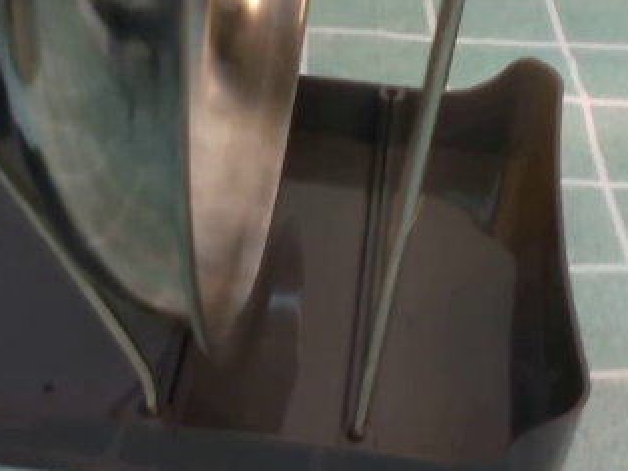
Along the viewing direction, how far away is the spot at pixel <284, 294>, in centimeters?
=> About 35.1 centimeters.
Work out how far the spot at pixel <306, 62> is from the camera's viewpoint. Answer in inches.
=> 17.0 inches.
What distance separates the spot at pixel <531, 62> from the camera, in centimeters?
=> Maybe 38.1 centimeters.
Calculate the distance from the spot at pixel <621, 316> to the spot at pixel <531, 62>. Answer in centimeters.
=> The distance is about 8.7 centimeters.
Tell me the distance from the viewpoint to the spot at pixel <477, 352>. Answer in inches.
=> About 13.4 inches from the camera.
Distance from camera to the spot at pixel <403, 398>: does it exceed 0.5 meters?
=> no
